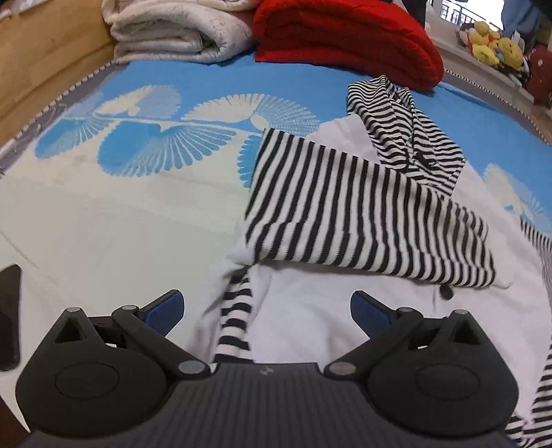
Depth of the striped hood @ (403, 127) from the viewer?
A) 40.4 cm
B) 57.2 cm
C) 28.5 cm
A

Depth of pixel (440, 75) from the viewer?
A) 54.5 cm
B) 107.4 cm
A

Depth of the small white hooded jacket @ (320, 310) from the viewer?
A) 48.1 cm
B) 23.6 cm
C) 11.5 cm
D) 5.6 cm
B

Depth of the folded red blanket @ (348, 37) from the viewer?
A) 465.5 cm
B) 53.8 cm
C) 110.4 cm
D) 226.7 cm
B

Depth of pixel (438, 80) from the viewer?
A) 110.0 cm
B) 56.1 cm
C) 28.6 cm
B

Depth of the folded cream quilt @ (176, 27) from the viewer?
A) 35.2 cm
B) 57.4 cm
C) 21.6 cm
B

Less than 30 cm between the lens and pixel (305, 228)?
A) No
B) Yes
B

